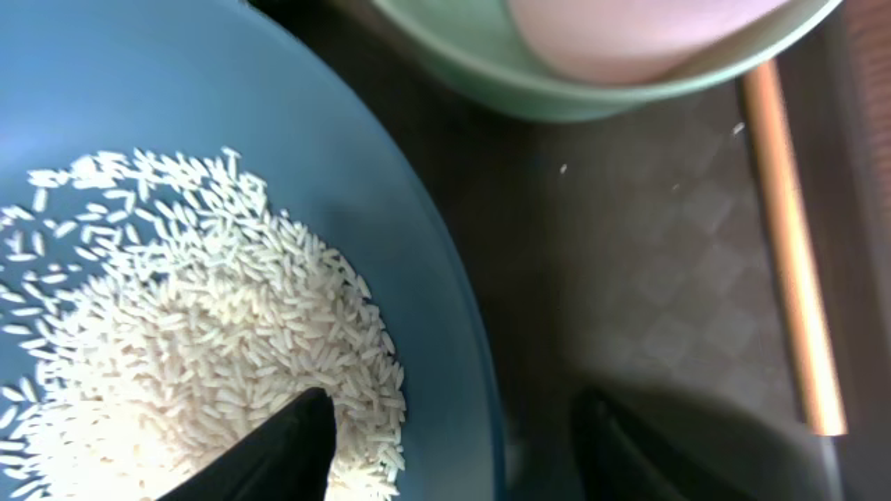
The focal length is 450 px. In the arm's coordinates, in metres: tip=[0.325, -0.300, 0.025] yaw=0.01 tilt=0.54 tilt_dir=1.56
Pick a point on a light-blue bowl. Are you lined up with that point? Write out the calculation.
Light-blue bowl: at (162, 75)
Going straight down, the gripper lands at: (443, 381)
Gap right in the picture ~ -0.068 m
Gap up in the picture ~ 0.076 m
Picture right, in the arm's axes = (cos(yaw), sin(yaw)) = (cos(0.01), sin(0.01)) = (1.000, 0.010)
Picture up, in the arm's axes = (-sin(yaw), cos(yaw)) = (-0.010, 1.000)
Move = gap right * picture right + gap up * picture up = -0.068 * (1.000, 0.010) + 0.076 * (-0.010, 1.000) = (-0.069, 0.075) m
New position = tip + move = (0.325, -0.300) + (-0.069, 0.075) = (0.256, -0.225) m
Length of the move = sqrt((-0.069)**2 + 0.075**2) = 0.102 m
Lined up (within 0.02 m)? 0.102 >= 0.02, so no
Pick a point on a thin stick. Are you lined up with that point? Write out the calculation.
Thin stick: at (781, 187)
Going straight down, the gripper lands at: (443, 381)
Gap right in the picture ~ 0.095 m
Gap up in the picture ~ 0.056 m
Picture right, in the arm's axes = (cos(yaw), sin(yaw)) = (cos(0.01), sin(0.01)) = (1.000, 0.010)
Picture up, in the arm's axes = (-sin(yaw), cos(yaw)) = (-0.010, 1.000)
Move = gap right * picture right + gap up * picture up = 0.095 * (1.000, 0.010) + 0.056 * (-0.010, 1.000) = (0.094, 0.057) m
New position = tip + move = (0.325, -0.300) + (0.094, 0.057) = (0.419, -0.243) m
Length of the move = sqrt(0.094**2 + 0.057**2) = 0.110 m
Lined up (within 0.02 m)? 0.110 >= 0.02, so no
